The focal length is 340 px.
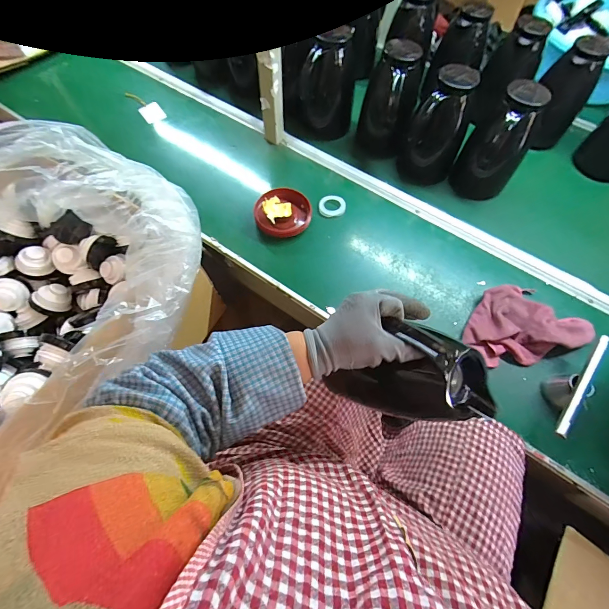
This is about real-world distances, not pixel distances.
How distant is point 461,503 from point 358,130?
816mm

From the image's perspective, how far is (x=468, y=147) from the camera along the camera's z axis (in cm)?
75.2

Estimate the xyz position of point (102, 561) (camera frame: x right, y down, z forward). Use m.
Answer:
(-0.089, 0.113, 0.148)

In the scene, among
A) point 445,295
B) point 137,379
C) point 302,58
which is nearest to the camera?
point 137,379

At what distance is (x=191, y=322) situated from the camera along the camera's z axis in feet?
2.425

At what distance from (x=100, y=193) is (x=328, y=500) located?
69.2 cm

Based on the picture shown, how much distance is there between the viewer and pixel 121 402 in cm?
28.7

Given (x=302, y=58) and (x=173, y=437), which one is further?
(x=302, y=58)

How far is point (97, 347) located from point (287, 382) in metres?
0.356

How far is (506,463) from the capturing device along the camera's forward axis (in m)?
0.501

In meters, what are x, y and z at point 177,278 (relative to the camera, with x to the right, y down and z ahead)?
(-0.217, -0.044, 0.572)

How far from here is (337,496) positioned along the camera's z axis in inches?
11.06

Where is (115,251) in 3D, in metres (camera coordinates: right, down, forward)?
(-0.402, -0.114, 0.714)

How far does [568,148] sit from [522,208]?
0.598 ft

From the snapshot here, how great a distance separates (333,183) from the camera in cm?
80.2

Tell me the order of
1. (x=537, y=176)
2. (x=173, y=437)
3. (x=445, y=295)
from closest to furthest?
1. (x=173, y=437)
2. (x=445, y=295)
3. (x=537, y=176)

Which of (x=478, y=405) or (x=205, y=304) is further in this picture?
(x=205, y=304)

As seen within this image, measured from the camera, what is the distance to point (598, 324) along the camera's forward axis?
0.670m

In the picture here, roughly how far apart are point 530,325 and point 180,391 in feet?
2.027

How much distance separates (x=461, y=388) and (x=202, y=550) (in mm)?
312

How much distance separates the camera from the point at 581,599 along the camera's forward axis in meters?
0.496

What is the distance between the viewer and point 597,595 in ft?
1.619

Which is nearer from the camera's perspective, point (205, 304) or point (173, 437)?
point (173, 437)
